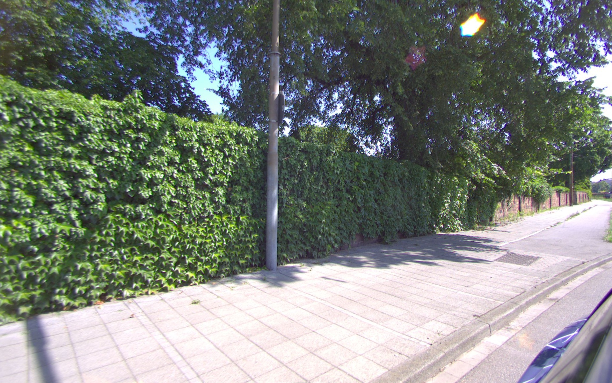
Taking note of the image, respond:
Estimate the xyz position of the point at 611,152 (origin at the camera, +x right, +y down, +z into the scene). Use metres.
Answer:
(45.44, -4.95, 46.48)

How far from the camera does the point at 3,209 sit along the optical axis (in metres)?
3.24

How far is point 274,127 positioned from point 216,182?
10.7 m

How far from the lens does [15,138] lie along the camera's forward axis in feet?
10.9

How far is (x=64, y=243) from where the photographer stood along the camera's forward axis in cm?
363

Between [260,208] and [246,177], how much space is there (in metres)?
0.63

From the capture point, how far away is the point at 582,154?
144 ft

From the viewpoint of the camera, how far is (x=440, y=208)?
10916mm

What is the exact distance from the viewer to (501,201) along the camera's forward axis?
59.2 feet

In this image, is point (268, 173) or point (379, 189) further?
point (379, 189)

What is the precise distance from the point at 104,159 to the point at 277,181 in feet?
9.52

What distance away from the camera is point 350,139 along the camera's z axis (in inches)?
827

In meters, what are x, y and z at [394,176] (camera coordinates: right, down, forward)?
(2.61, -0.32, 8.95)

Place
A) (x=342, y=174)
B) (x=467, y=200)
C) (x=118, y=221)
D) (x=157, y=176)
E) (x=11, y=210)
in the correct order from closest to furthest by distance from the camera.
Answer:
(x=11, y=210) < (x=118, y=221) < (x=157, y=176) < (x=342, y=174) < (x=467, y=200)

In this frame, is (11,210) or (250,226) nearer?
(11,210)

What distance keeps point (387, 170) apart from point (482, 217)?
8.96m

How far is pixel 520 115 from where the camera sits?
8569 millimetres

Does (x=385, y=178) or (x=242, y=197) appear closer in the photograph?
(x=242, y=197)

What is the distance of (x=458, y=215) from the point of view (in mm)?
11831

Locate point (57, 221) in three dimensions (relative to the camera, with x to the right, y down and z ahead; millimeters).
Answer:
(-2805, 377, 3626)

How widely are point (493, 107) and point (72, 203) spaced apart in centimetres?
1018

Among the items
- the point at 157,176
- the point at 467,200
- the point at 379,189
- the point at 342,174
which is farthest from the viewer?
the point at 467,200

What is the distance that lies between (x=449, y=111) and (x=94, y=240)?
22.5m
